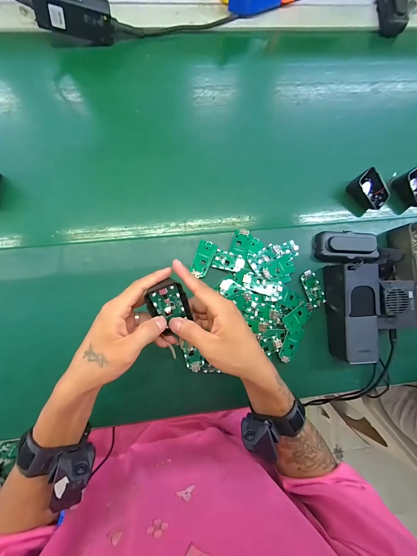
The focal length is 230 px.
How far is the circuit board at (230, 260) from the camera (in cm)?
39.2
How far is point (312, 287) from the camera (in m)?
0.404
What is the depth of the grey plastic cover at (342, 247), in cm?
40.7
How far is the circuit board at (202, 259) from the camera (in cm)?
39.3
